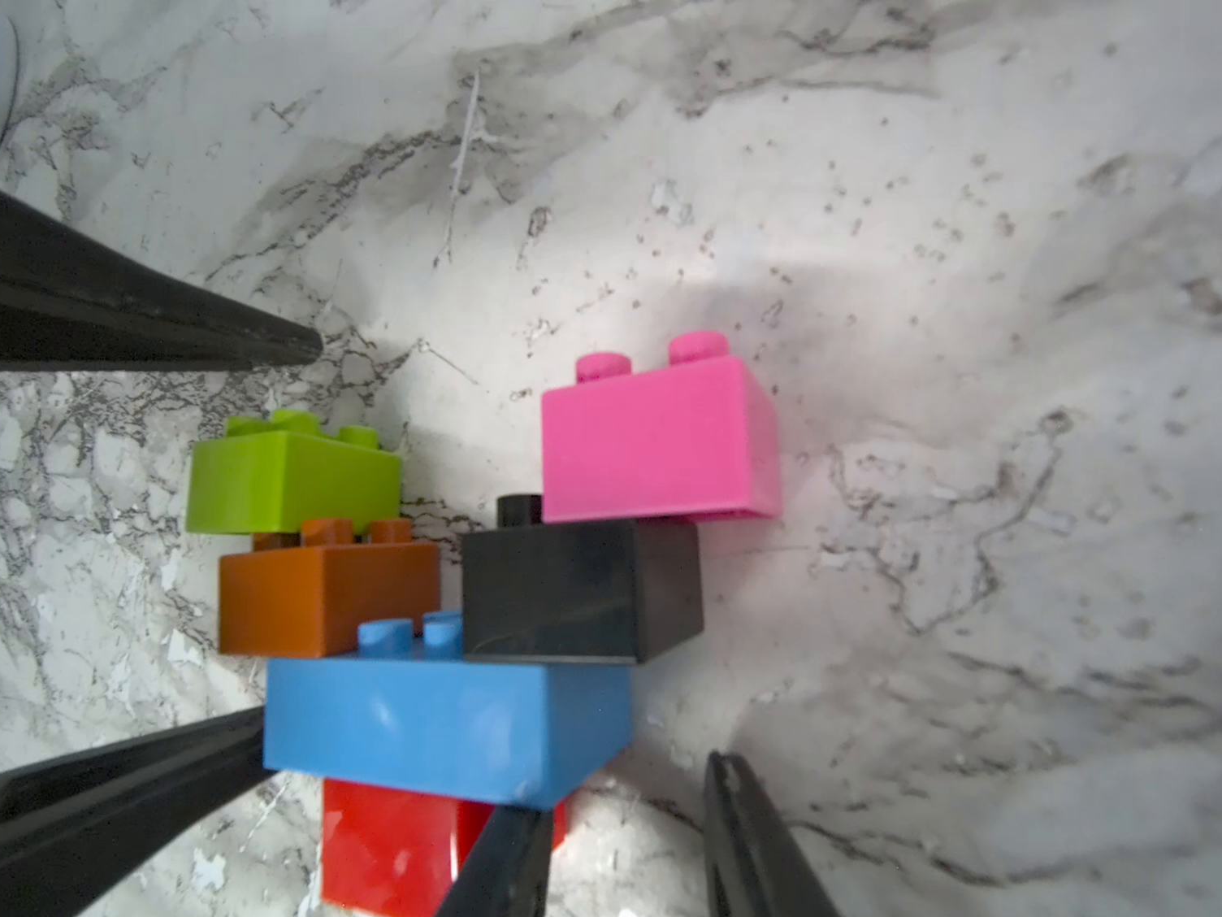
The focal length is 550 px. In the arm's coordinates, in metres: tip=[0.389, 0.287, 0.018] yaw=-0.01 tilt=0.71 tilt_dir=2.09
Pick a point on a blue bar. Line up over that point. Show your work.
Blue bar: at (441, 726)
Going straight down, the gripper lands at: (642, 774)
Error right in the picture ≈ -0.020 m
Error up in the picture ≈ 0.014 m
Picture right, in the arm's axes = (cos(yaw), sin(yaw)) = (cos(-0.01), sin(-0.01)) = (1.000, -0.010)
Picture up, in the arm's axes = (-sin(yaw), cos(yaw)) = (0.010, 1.000)
Move = error right × picture right + error up × picture up = -0.020 × (1.000, -0.010) + 0.014 × (0.010, 1.000) = (-0.020, 0.014) m
Goal = tip + move = (0.389, 0.287) + (-0.020, 0.014) = (0.369, 0.301) m
Distance to move = √((-0.020)² + 0.014²) = 0.024 m
Already lined up (within 0.02 m)? 0.024 ≥ 0.02, so no
